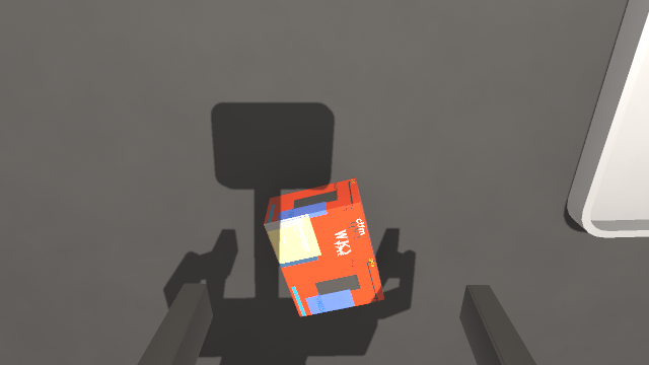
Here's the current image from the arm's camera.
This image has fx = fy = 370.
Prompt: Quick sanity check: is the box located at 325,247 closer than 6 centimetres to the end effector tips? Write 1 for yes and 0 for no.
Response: 0

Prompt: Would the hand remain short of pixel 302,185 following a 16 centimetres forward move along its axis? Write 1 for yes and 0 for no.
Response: 0

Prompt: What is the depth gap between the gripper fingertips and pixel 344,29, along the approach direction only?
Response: 10 centimetres

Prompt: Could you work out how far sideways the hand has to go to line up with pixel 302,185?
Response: 2 centimetres to the left

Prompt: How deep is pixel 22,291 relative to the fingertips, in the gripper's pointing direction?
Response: 9 centimetres

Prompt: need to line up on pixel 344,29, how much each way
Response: 0 centimetres to the right, 8 centimetres up

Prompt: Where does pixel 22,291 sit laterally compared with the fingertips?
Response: 21 centimetres to the left

